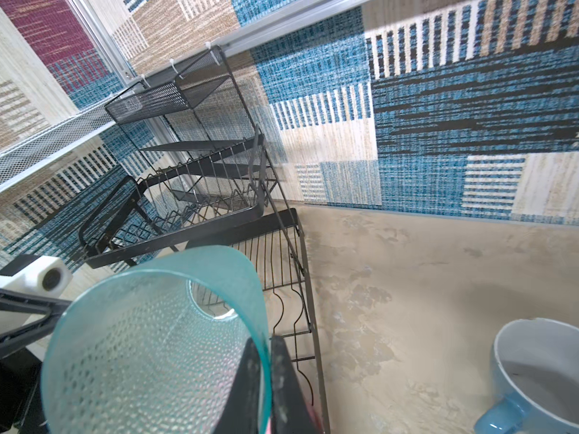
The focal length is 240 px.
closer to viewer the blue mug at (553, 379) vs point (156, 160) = The blue mug at (553, 379)
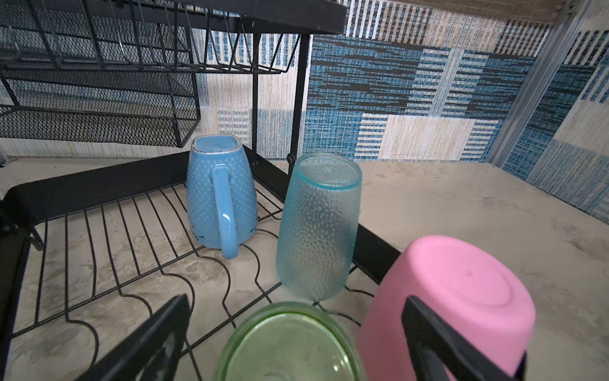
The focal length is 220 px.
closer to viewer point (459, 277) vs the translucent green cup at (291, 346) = The translucent green cup at (291, 346)
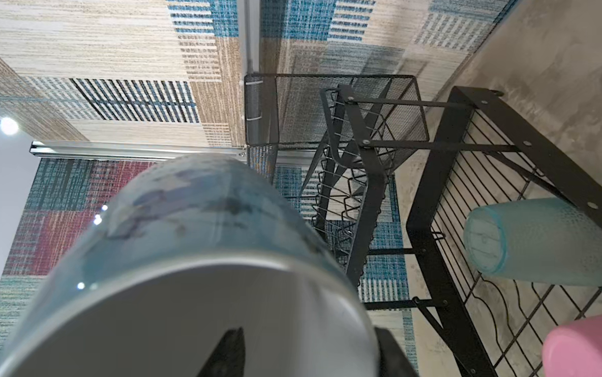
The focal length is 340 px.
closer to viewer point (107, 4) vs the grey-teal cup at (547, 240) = The grey-teal cup at (547, 240)
